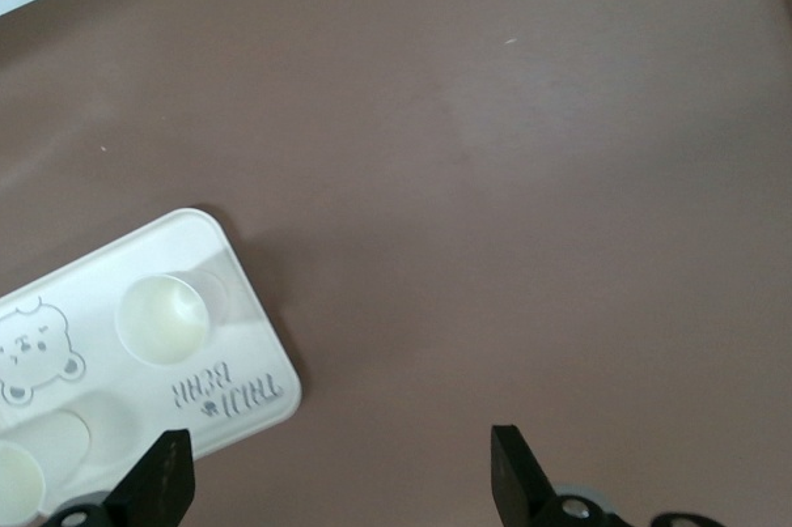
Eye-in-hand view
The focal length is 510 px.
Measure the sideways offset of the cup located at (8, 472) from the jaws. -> About 11.4 inches left, I think.
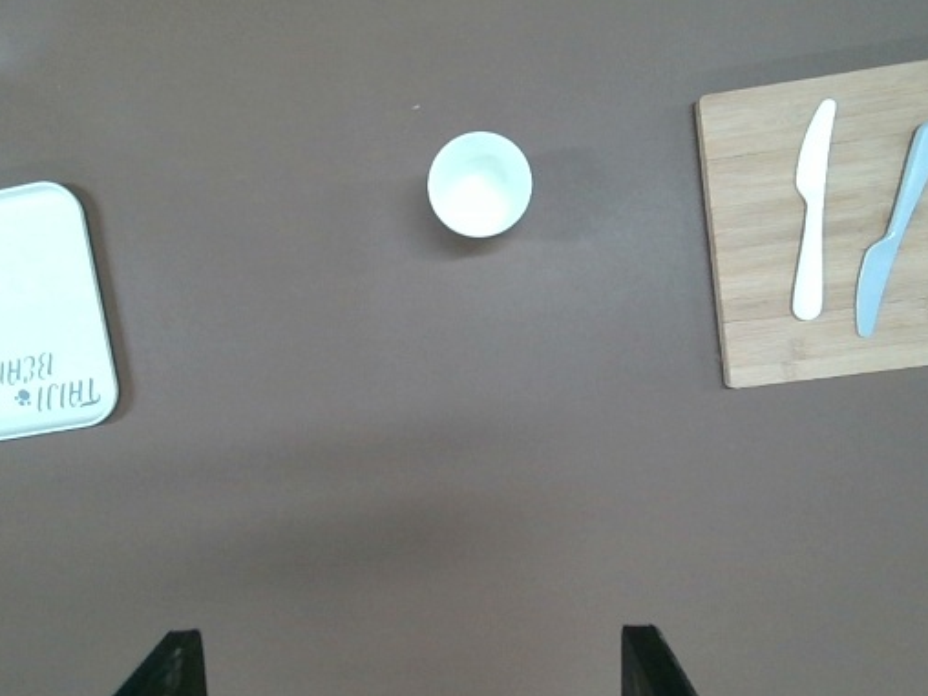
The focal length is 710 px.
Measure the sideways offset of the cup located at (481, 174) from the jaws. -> About 1.3 inches right, I think.
